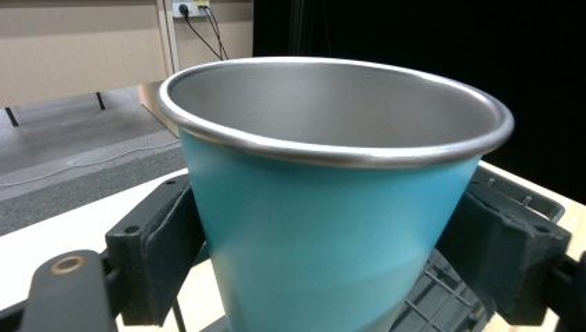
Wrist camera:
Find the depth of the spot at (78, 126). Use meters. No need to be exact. I'd say 1.67 m.
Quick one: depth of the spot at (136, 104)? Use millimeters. Roughly 1946 mm from the viewpoint.
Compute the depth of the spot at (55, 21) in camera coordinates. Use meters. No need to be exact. It's 1.07 m away.
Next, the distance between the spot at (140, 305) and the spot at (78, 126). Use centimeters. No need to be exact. Best guess: 201 cm.
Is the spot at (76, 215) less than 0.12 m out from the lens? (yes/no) no
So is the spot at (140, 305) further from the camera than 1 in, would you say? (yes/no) yes
